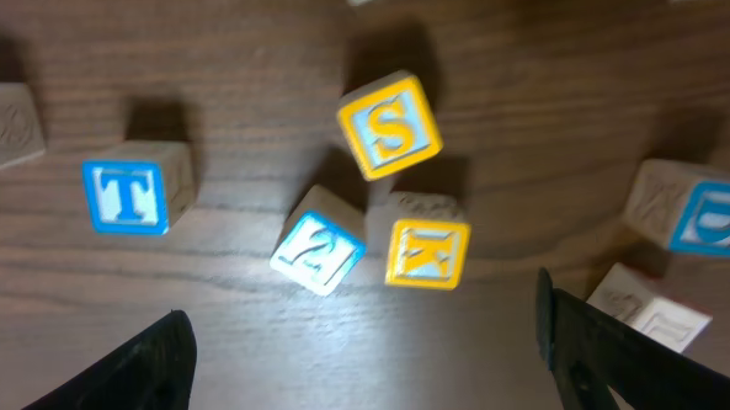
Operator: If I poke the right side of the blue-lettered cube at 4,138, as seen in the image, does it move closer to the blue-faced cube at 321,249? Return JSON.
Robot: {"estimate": "no"}
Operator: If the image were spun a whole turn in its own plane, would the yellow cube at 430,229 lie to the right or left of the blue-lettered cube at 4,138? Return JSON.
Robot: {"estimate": "right"}
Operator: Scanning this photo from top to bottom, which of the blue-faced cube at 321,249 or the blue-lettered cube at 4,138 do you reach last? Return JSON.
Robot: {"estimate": "the blue-faced cube"}
